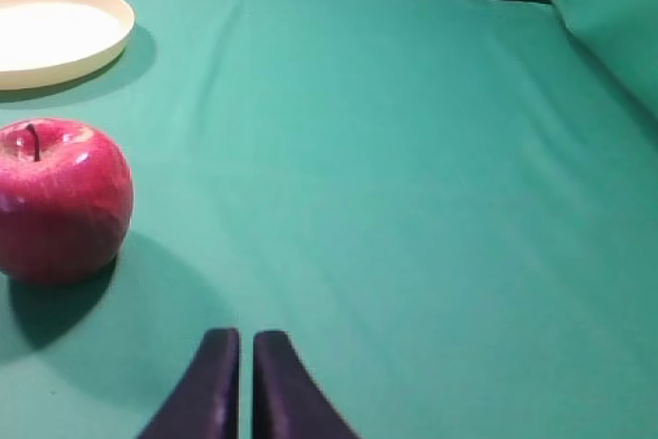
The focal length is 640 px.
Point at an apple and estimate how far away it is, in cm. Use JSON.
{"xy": [46, 200], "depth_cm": 27.3}
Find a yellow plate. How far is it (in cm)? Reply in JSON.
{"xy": [16, 34], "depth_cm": 54.0}
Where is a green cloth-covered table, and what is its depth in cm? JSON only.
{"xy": [412, 194], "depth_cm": 38.5}
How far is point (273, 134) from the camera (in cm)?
43.3
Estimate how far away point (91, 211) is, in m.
0.284
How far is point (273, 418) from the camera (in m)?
0.087
